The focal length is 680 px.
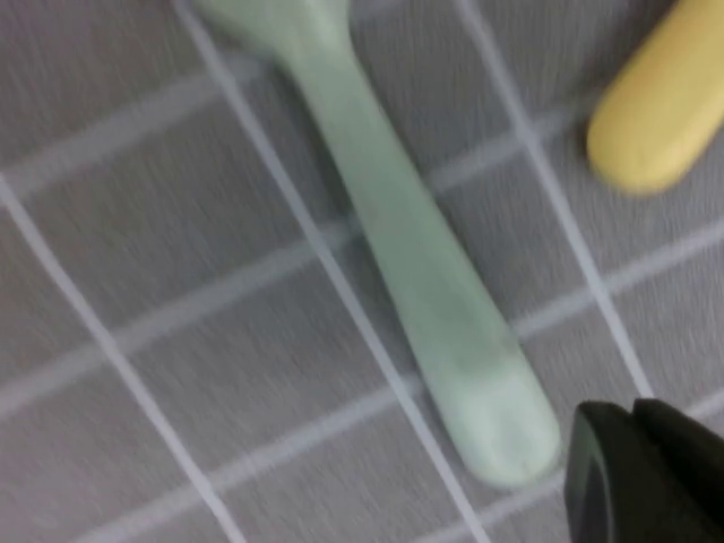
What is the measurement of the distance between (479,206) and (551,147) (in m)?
0.02

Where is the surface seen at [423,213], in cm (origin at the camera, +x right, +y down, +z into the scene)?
(1.4, -1.5, 15.0)

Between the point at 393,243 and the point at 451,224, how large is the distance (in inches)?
0.58

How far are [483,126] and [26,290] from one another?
104 mm

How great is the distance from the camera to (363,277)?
15.5 centimetres

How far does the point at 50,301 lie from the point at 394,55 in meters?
0.09

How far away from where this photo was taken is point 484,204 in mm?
155

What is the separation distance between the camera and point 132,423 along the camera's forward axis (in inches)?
6.28

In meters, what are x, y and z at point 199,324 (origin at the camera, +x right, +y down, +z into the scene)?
(-0.035, 0.010, 0.151)

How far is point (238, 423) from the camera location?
0.531ft

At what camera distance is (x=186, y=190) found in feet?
0.47

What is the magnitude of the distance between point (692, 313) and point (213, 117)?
0.12m

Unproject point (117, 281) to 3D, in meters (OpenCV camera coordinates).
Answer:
(-0.052, 0.000, 0.147)

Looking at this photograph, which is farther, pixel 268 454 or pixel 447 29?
pixel 268 454

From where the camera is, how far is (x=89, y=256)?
5.73 inches

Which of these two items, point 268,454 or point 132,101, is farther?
point 268,454

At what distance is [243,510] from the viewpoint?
0.17m

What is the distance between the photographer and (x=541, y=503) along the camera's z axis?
174 millimetres

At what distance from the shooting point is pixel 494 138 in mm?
150

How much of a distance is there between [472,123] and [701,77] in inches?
1.82
